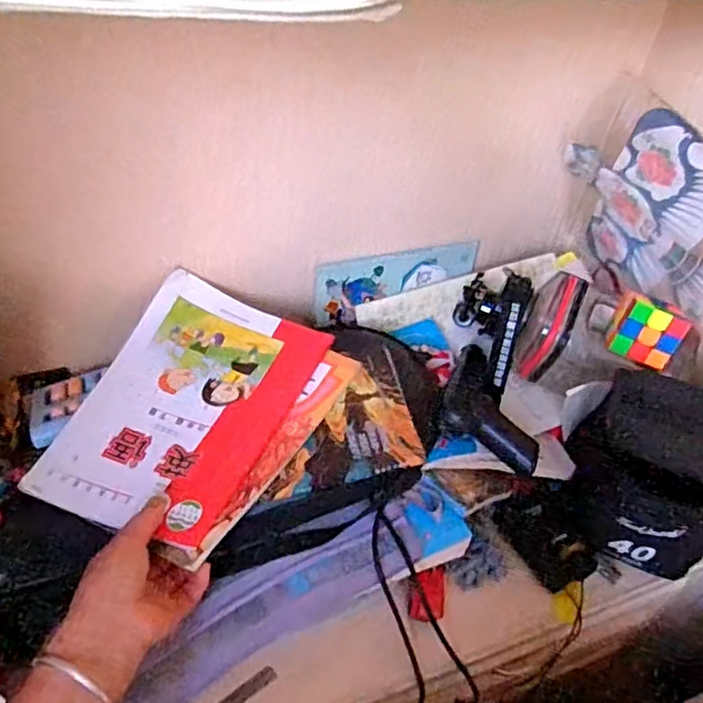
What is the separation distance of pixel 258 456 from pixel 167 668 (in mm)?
177

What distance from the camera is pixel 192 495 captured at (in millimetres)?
511

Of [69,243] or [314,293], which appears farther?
[314,293]

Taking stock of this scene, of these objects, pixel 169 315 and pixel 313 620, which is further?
pixel 169 315

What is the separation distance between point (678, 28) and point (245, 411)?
0.57 meters

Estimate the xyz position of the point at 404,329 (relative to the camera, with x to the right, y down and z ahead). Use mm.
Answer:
(63, -26, 737)

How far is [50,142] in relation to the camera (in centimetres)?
54.3

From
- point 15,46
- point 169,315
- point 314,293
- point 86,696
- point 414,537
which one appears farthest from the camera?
point 314,293

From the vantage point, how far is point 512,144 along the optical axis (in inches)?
27.06

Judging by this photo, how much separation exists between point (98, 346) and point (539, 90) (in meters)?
0.54

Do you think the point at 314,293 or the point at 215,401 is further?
the point at 314,293

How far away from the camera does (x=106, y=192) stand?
595 mm

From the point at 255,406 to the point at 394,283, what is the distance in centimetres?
25.1

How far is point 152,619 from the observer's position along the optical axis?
1.394ft

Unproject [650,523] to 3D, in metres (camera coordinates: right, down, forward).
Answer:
(0.277, 0.160, 0.578)

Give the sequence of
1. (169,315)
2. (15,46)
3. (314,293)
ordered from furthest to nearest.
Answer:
(314,293)
(169,315)
(15,46)

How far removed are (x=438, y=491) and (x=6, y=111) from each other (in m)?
0.49

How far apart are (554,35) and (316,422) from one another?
44.5cm

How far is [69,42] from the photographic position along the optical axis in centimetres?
49.3

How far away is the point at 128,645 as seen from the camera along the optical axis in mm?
402

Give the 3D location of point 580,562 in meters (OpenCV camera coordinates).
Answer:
(0.216, 0.198, 0.589)

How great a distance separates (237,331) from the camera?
0.64 meters

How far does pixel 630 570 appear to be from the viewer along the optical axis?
607 millimetres
